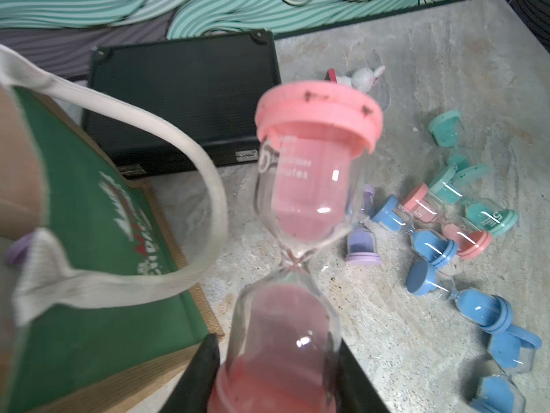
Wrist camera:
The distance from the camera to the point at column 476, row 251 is 30.0 cm.
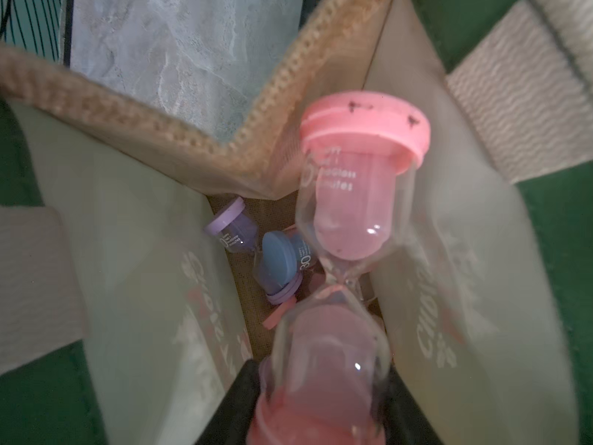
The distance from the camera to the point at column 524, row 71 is 6.1 cm.
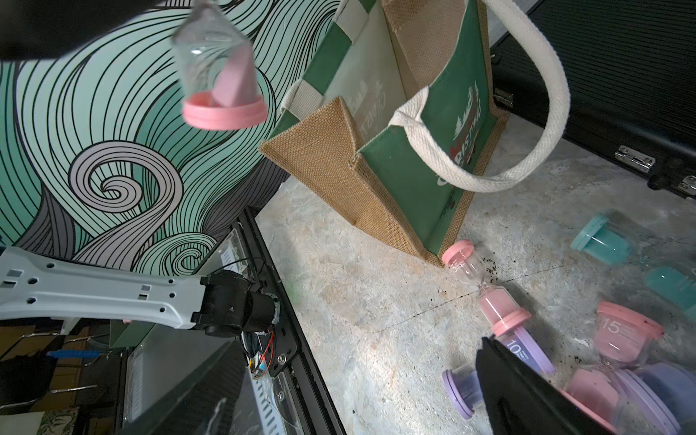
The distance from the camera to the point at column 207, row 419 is 8.1 cm.
